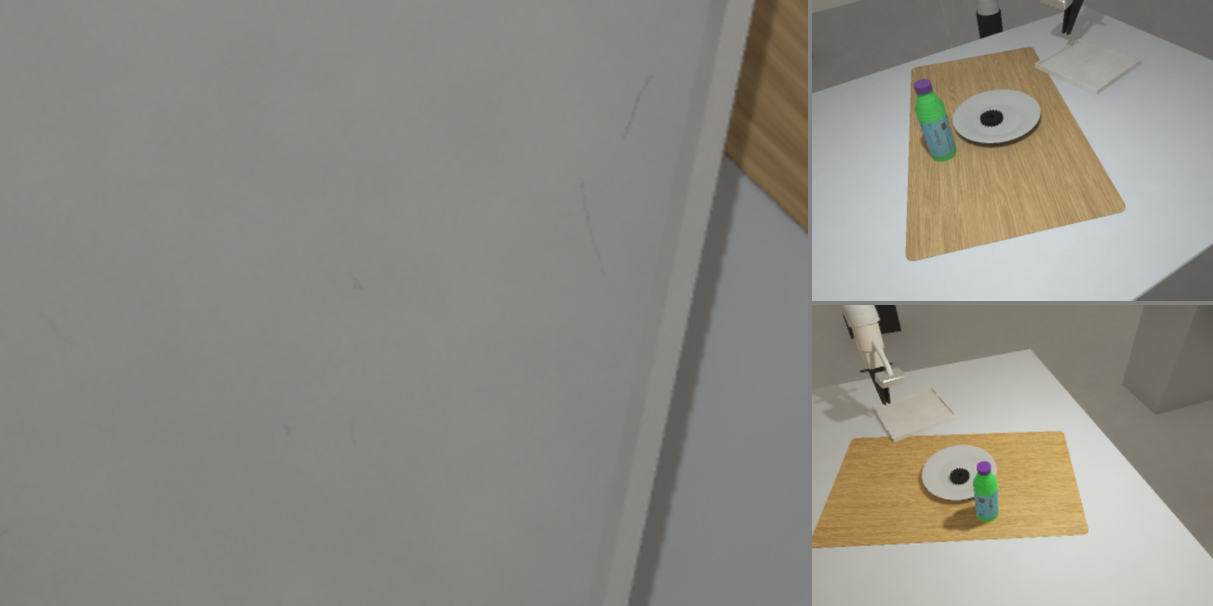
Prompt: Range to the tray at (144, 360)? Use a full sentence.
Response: Measured from the camera, the tray at (144, 360) is 0.169 m away.

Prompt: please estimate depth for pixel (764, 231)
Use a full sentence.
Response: From the viewpoint of this photo, pixel (764, 231) is 0.171 m away.

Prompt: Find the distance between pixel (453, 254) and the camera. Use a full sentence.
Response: Looking through the camera, pixel (453, 254) is about 0.167 m away.

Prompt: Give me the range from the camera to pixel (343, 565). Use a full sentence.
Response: The camera is separated from pixel (343, 565) by 0.174 m.

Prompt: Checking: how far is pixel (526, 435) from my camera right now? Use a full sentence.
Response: The estimated depth of pixel (526, 435) from the camera is 0.171 m.

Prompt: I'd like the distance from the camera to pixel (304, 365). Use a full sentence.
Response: The camera sees pixel (304, 365) at a depth of 0.169 m.

